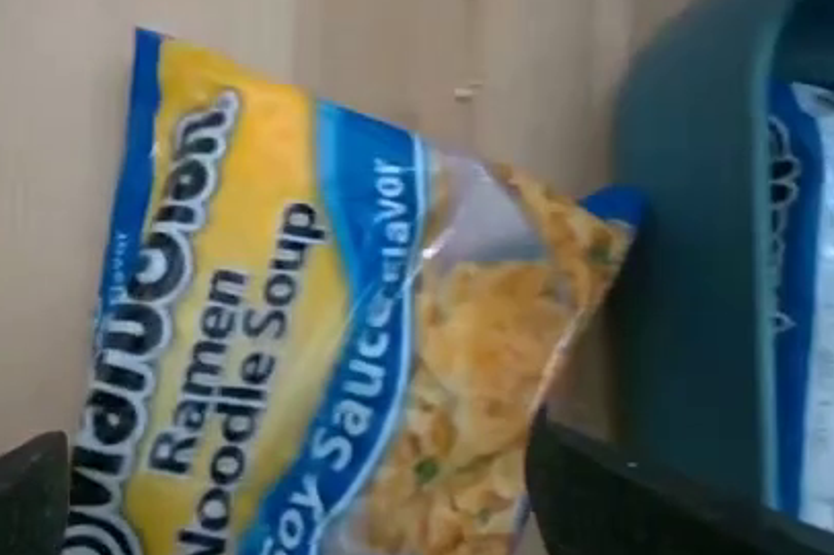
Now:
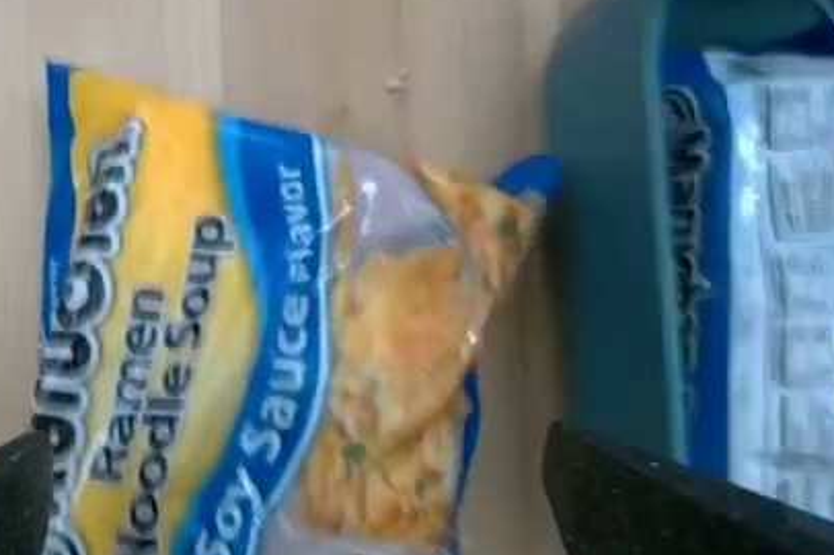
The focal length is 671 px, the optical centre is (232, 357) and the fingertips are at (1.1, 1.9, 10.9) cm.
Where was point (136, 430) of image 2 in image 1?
[207, 418]
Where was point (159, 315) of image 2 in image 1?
[239, 299]
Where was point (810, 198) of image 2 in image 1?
out of view
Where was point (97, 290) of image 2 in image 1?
[176, 265]
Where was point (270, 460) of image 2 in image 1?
[338, 467]
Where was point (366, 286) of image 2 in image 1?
[451, 296]
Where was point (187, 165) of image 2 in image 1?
[281, 147]
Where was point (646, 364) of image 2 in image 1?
[733, 401]
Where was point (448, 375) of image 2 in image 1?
[529, 397]
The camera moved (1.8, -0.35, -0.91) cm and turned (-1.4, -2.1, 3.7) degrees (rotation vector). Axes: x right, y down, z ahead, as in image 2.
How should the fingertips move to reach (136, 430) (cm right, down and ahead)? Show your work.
Same point in image 1: (207, 418)
Lens distortion: small
Without the rotation = (207, 418) rotated by (1.4, 2.1, -3.7) degrees = (235, 402)
Shift in x = 235 - 136 = 99 px
Pixels from centre = 235 - 232 = 3 px
Depth = (focal length * move right - pixels from centre * move ahead) / shift = (671 * 1.8 - 3 * (-0.91)) / 99 = (1207.8 - (-2.73)) / 99 = 1210.53 / 99 = 12.2 cm
Right of the camera = (x - centre x) * depth / focal length = (136 - 232) * 12.2 / 671 = -1.7 cm
Down from the camera = (y - centre y) * depth / focal length = (430 - 357) * 12.2 / 671 = 1.3 cm
From the fingertips = (right, down, depth) - fingertips = (-1.7, 1.3, 12.2) - (1.1, 1.9, 10.9) = (-2.8, -0.6, 1.3) cm
Between the fingers? maybe
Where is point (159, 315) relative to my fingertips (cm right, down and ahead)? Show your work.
Same point in image 1: (239, 299)
Lens distortion: small
Without the rotation = (239, 299) rotated by (1.4, 2.1, -3.7) degrees = (259, 281)
Shift in x = 259 - 159 = 100 px
Pixels from centre = 259 - 232 = 27 px
Depth = (focal length * move right - pixels from centre * move ahead) / shift = (671 * 1.8 - 27 * (-0.91)) / 100 = (1207.8 - (-24.57)) / 100 = 1232.37 / 100 = 12.3 cm
Right of the camera = (x - centre x) * depth / focal length = (159 - 232) * 12.3 / 671 = -1.3 cm
Down from the camera = (y - centre y) * depth / focal length = (315 - 357) * 12.3 / 671 = -0.8 cm
From the fingertips = (right, down, depth) - fingertips = (-1.3, -0.8, 12.3) - (1.1, 1.9, 10.9) = (-2.4, -2.7, 1.4) cm
Between the fingers? no
